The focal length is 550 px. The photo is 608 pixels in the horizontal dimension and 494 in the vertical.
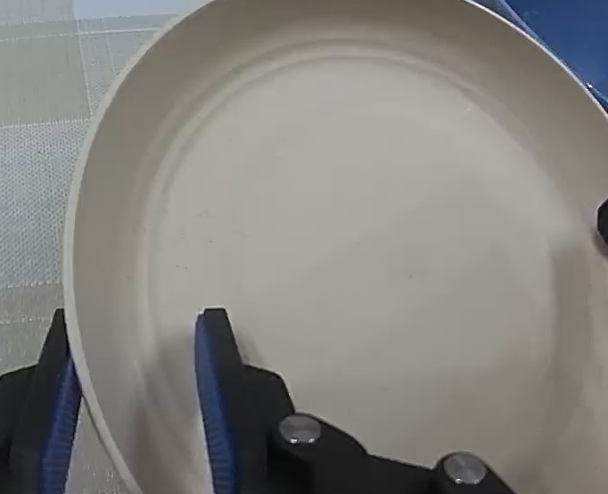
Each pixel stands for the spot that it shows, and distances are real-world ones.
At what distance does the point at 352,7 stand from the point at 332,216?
88 millimetres

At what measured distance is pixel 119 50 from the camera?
0.914ft

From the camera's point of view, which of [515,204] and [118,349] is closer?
[118,349]

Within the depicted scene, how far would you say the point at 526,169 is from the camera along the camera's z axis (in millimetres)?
227

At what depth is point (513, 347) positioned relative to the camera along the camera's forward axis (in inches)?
7.76

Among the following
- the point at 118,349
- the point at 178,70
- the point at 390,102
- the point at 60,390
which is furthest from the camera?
the point at 390,102

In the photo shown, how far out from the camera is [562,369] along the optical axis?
0.199m

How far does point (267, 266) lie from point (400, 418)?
0.218 feet

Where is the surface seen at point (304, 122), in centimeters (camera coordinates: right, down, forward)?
(0.1, -4.5, 19.8)

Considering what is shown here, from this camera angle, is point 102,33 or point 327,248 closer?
point 327,248

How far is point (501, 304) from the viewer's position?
0.202 m

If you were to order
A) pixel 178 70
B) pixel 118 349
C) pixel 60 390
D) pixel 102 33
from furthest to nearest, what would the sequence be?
pixel 102 33
pixel 178 70
pixel 118 349
pixel 60 390

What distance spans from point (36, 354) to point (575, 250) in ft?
0.733

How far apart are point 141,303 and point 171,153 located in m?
0.051

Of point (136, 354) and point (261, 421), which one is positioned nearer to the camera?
point (261, 421)

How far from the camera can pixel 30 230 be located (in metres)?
0.206

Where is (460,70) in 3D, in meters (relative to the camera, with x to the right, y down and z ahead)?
(0.072, -0.073, 0.226)

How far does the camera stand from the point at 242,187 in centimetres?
17.9

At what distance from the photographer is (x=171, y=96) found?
170 millimetres

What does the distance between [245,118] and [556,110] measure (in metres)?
0.141

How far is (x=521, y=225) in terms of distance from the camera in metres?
0.219

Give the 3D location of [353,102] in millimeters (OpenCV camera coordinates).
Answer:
(21, -54, 209)

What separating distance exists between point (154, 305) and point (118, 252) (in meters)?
0.018
